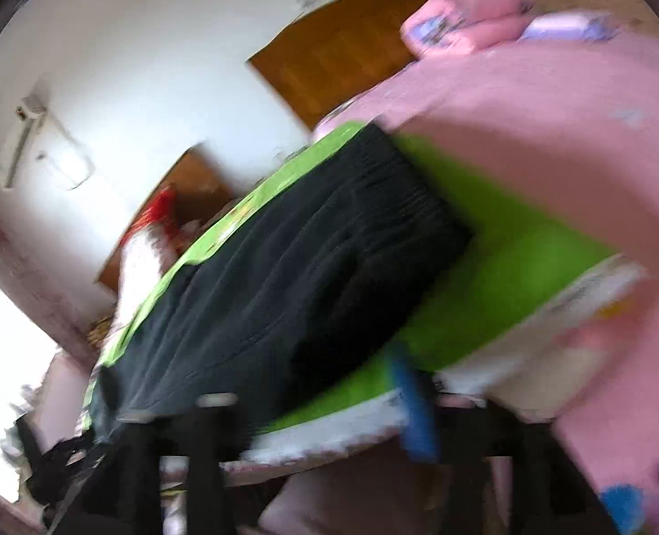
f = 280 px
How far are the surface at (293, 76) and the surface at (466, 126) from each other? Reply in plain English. ~121 centimetres
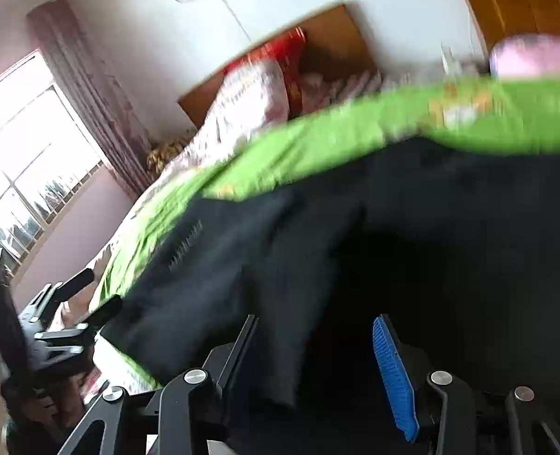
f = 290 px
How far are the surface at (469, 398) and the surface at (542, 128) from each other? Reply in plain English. ~32 centimetres
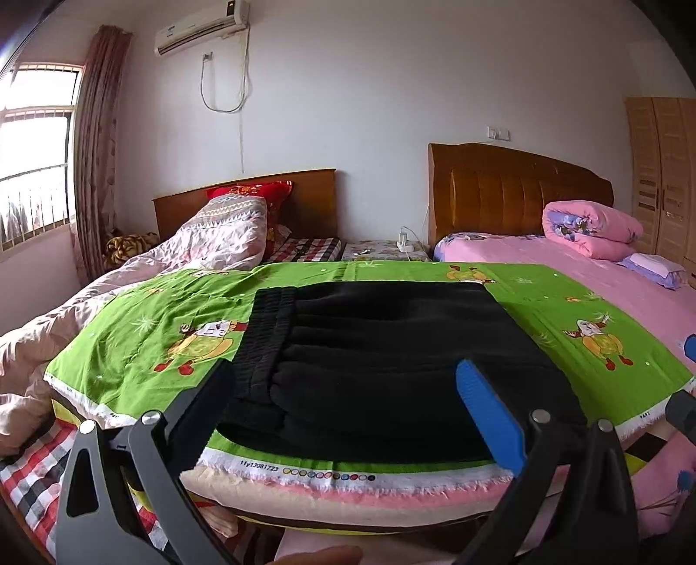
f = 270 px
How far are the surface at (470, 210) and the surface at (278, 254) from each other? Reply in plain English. ~117 centimetres
